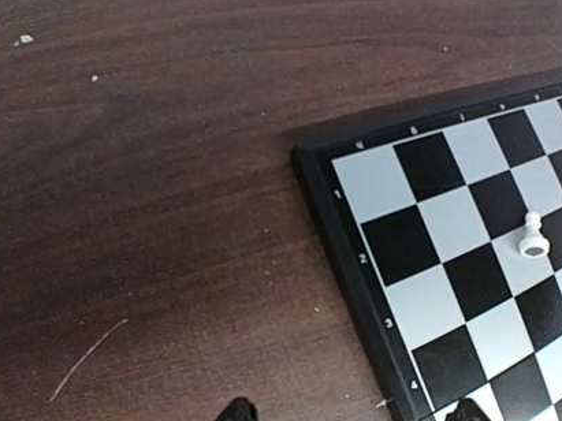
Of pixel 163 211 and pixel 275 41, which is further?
pixel 275 41

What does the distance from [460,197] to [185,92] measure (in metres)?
0.152

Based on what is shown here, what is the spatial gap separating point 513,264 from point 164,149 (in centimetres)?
18.6

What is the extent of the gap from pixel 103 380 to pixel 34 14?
20.4cm

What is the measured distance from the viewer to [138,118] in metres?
0.225

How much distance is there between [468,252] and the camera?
21.3 cm

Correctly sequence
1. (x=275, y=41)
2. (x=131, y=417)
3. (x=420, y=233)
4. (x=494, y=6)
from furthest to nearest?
(x=494, y=6), (x=275, y=41), (x=420, y=233), (x=131, y=417)

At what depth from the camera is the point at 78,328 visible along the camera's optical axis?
196 millimetres

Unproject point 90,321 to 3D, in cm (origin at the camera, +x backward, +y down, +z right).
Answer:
(-19.8, 5.1, -8.8)

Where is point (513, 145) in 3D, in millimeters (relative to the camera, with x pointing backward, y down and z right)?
(-234, -36, 130)

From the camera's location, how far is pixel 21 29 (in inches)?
9.01

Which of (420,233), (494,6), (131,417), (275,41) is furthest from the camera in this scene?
(494,6)

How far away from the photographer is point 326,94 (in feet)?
0.800

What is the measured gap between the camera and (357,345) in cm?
21.1

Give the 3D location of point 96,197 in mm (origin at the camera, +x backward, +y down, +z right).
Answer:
(-212, -5, -90)

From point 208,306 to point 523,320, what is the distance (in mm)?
156

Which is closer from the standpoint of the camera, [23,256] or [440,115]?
[23,256]

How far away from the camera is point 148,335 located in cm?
20.0

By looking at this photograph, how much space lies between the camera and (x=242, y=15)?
25.0 centimetres

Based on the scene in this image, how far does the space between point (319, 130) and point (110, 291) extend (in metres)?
0.132

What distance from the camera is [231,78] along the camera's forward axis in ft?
0.782

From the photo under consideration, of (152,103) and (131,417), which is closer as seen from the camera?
(131,417)
